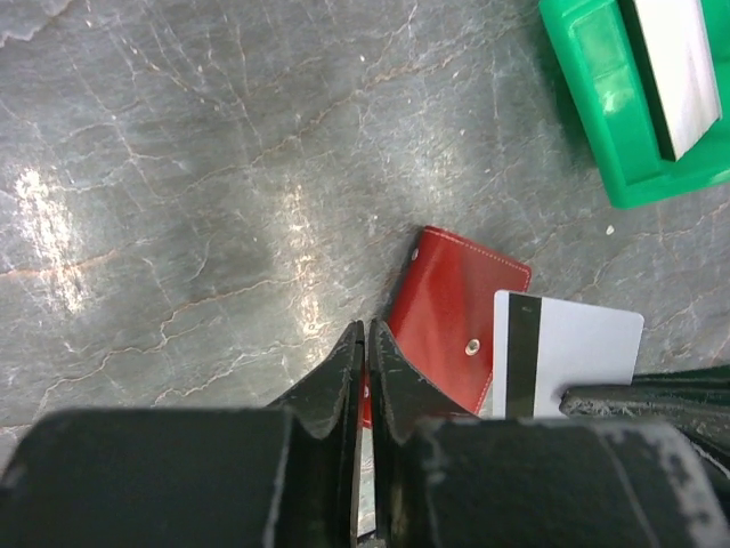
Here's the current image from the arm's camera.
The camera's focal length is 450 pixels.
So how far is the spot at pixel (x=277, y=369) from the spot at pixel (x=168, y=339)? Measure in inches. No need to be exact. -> About 2 in.
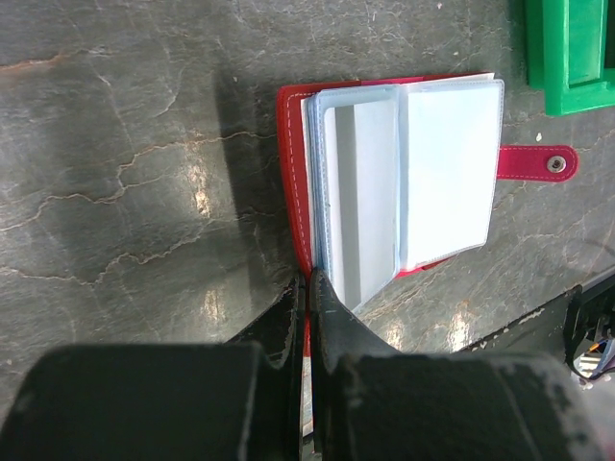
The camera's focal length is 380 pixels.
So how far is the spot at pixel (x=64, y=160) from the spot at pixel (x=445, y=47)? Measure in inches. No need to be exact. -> About 7 in.
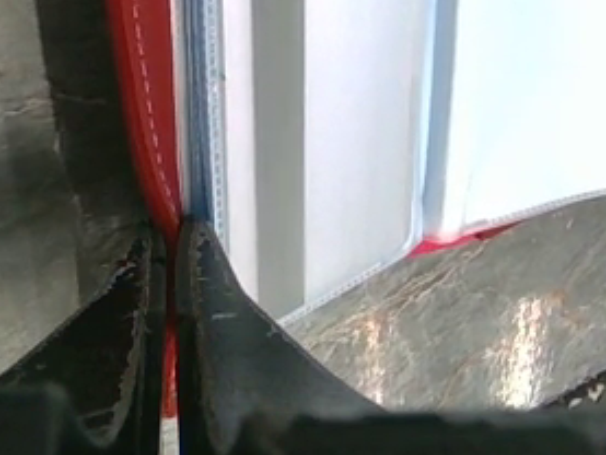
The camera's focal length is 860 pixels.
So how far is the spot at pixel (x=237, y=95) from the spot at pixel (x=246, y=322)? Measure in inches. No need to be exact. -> About 2 in.
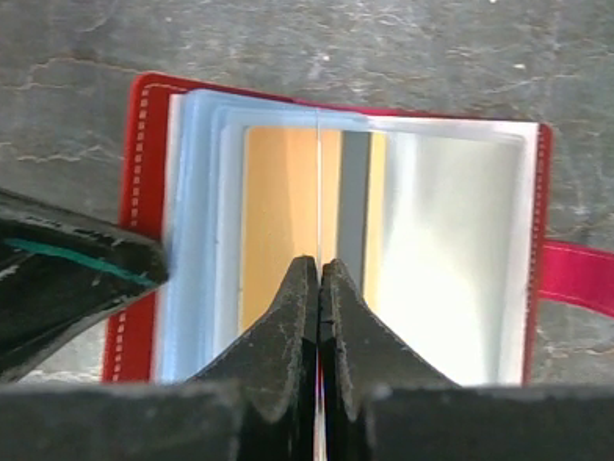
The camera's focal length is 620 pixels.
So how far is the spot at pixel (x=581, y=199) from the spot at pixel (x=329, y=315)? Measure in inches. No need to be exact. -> About 6 in.
